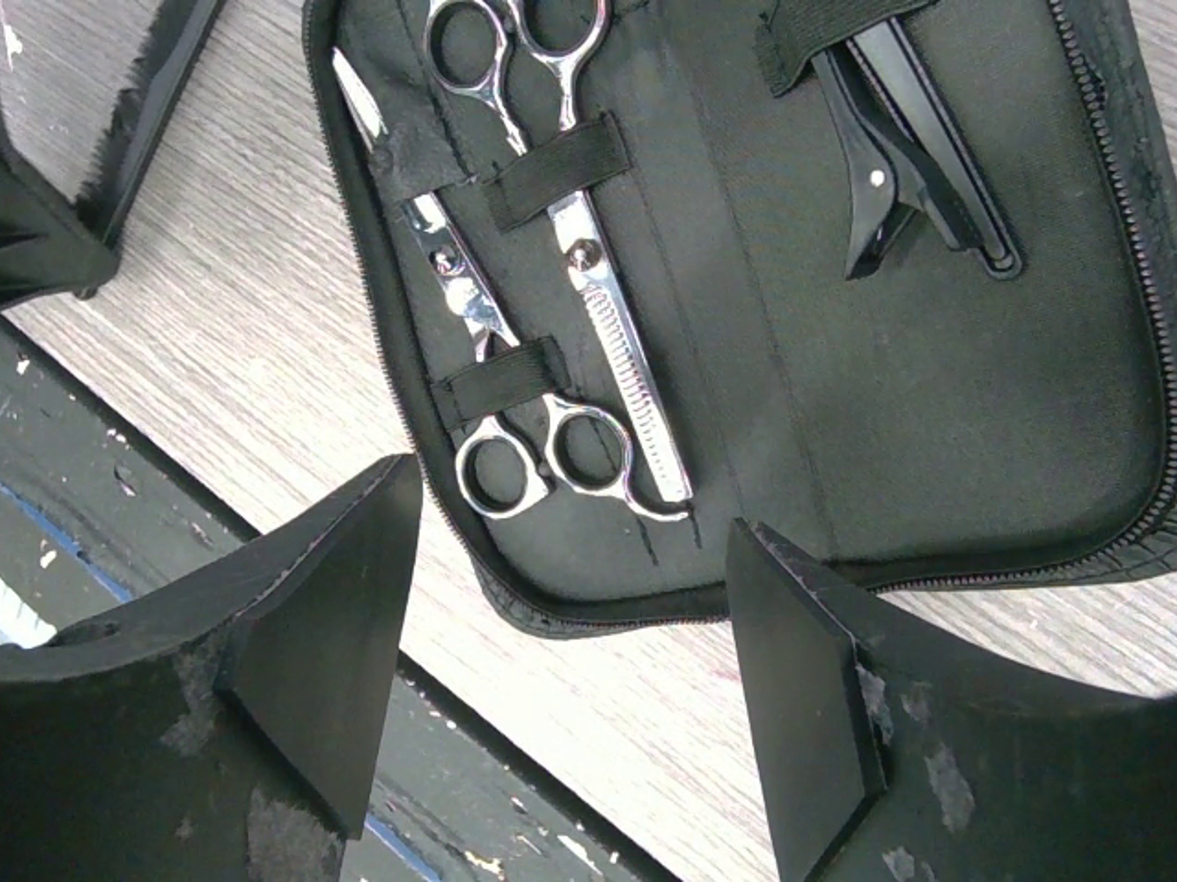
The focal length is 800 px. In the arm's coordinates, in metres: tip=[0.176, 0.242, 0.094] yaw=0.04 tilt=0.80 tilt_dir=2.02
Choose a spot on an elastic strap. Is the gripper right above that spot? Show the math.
Elastic strap: at (583, 157)
Spot straight below the gripper: (673, 464)
Error right in the image ≈ -0.025 m
Error up in the image ≈ 0.081 m
Image right, in the arm's axes = (cos(yaw), sin(yaw)) = (cos(0.04), sin(0.04)) = (0.999, 0.040)
Image up, in the arm's axes = (-sin(yaw), cos(yaw)) = (-0.040, 0.999)
Move = error right * image right + error up * image up = -0.025 * (0.999, 0.040) + 0.081 * (-0.040, 0.999) = (-0.028, 0.080) m
Goal = tip + move = (0.176, 0.242) + (-0.028, 0.080) = (0.148, 0.322) m
Length of the move = sqrt((-0.028)^2 + 0.080^2) = 0.085 m
Lined up (within 0.02 m)? 0.085 >= 0.02, so no
